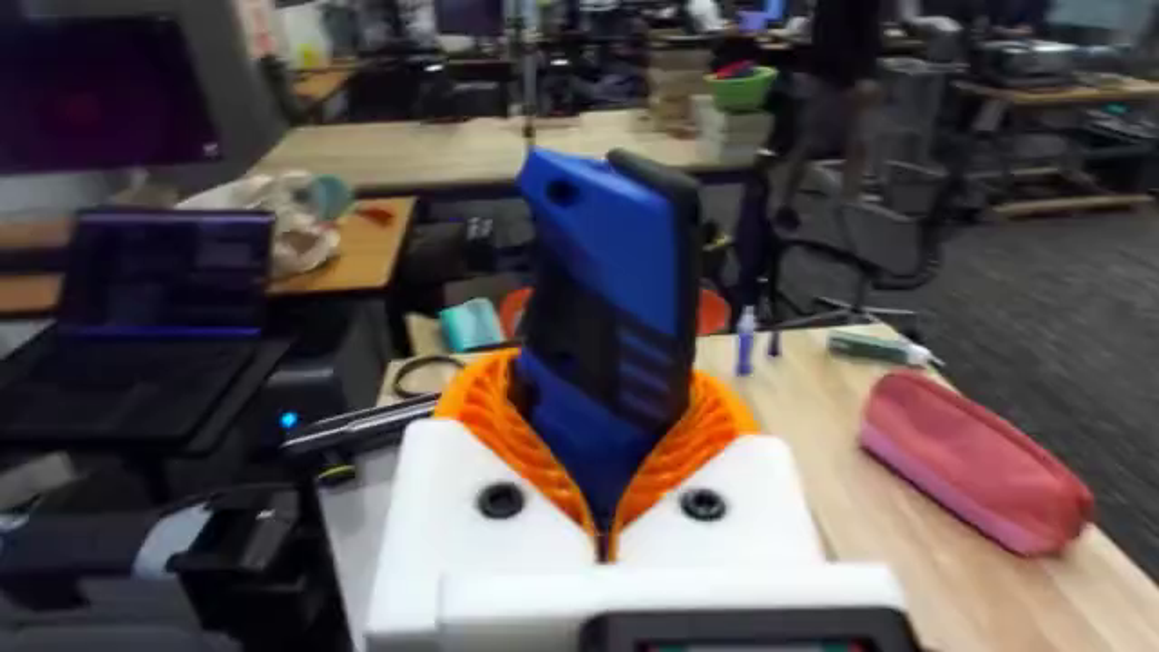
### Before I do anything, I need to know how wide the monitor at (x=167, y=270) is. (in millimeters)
About 186 millimeters.

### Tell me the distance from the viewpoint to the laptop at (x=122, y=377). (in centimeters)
About 86.1 centimeters.

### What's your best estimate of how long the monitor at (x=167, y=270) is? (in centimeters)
About 29.7 centimeters.

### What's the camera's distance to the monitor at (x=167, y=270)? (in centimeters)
About 96.1 centimeters.

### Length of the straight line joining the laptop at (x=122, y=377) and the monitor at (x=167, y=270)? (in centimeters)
About 17.7 centimeters.

